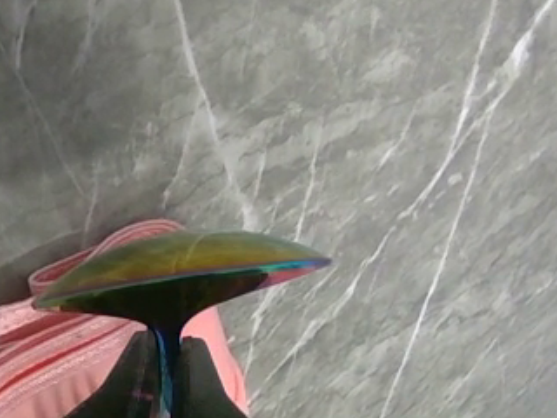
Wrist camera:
distance from camera to the point at (68, 13) = 17 cm
distance the point at (336, 286) to the point at (317, 100) = 8 cm
far object the point at (336, 286) vs the point at (352, 30) = The point at (336, 286)
range to the point at (317, 100) = 23 cm
nearest pick (the point at (413, 246), the point at (72, 33)) = The point at (72, 33)
depth at the point at (228, 159) = 22 cm
the point at (72, 33)–the point at (413, 246) distance = 18 cm
the point at (228, 159)–the point at (68, 13) distance = 7 cm
